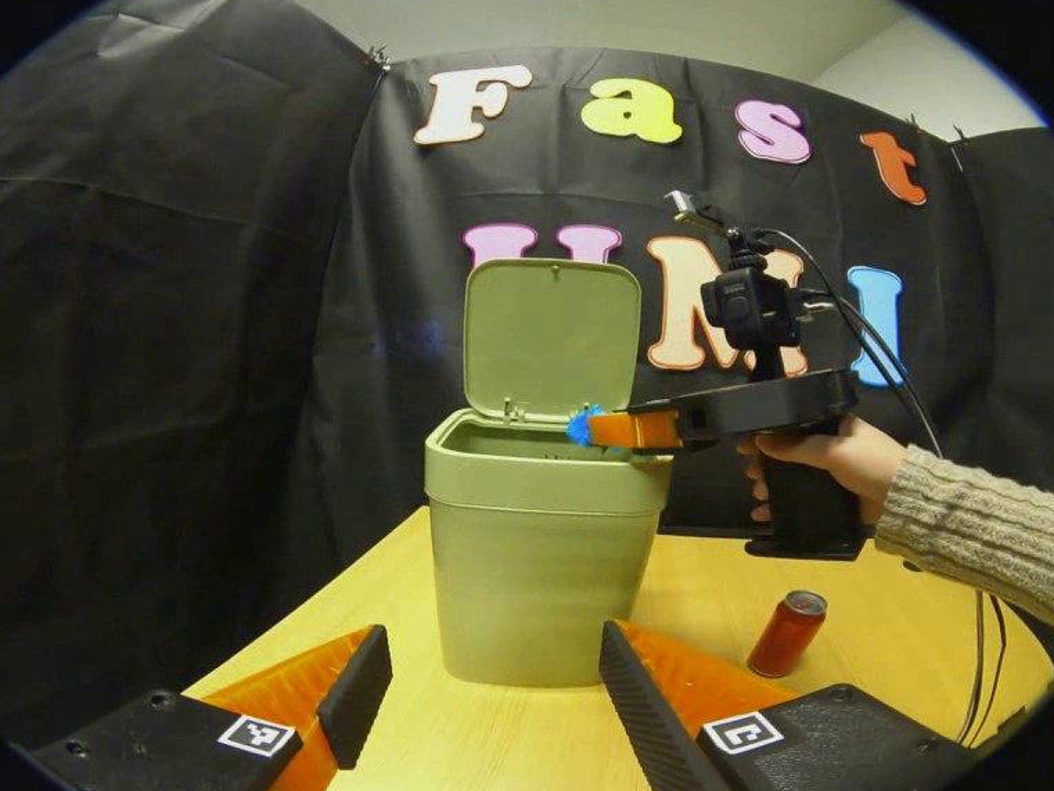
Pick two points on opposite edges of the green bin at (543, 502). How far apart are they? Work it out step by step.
Actual span ≈ 18.4 cm
Edge pixels: (425, 473), (669, 473)
Apparent span = 669 − 425 = 244 px
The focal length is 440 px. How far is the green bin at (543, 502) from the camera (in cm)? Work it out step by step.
Distance = focal length × actual span / apparent span = 440 × 18.4 / 244 = 33.2 cm
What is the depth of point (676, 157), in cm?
70.8
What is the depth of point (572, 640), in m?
0.348
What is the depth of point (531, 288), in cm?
42.6
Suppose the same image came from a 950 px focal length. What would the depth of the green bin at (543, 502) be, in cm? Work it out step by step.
Distance = focal length × actual span / apparent span = 950 × 18.4 / 244 = 71.6 cm
